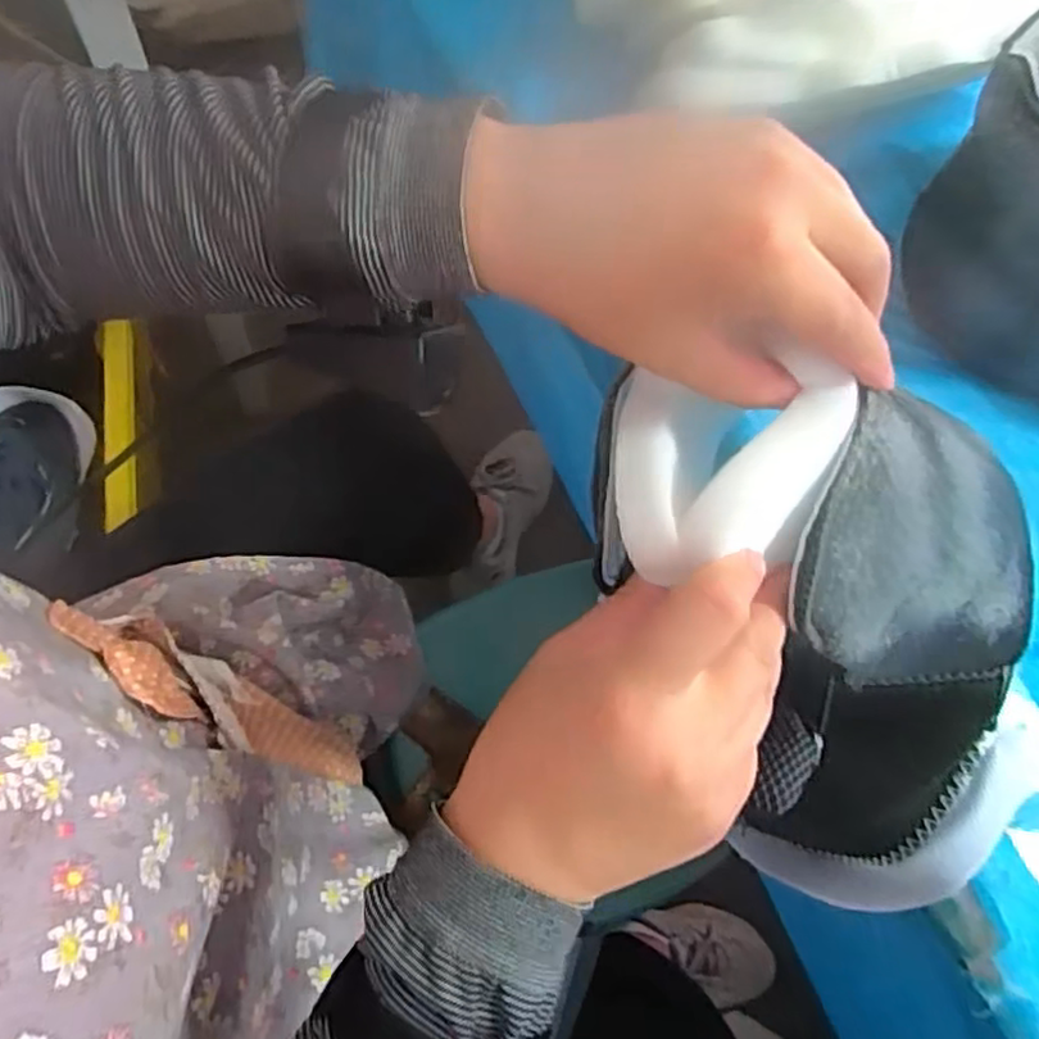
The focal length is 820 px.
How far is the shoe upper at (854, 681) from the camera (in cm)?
34.4
